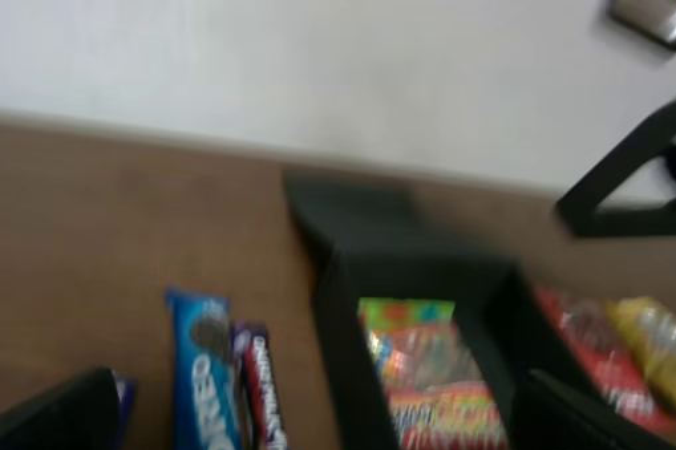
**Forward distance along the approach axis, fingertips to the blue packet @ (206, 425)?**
12.4 cm.

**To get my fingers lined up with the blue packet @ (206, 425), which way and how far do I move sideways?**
Left by 6.7 cm.

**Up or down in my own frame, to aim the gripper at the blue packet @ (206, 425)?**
Down.

